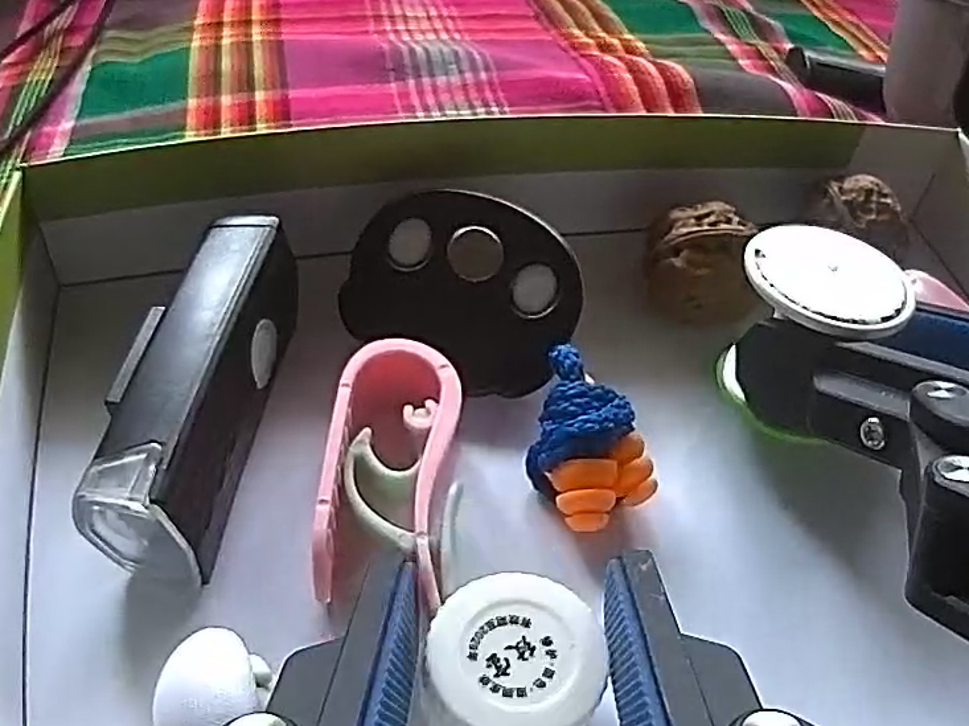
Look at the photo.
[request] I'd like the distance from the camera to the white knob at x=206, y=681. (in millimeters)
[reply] 96 millimeters
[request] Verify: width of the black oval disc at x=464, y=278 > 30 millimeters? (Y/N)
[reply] Y
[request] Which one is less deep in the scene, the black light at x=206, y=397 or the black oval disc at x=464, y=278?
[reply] The black light
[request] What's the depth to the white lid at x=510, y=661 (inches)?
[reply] 4.3 inches
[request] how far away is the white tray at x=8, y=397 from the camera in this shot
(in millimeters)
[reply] 128 millimeters
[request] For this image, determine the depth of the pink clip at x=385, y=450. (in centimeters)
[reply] 13.6 centimeters
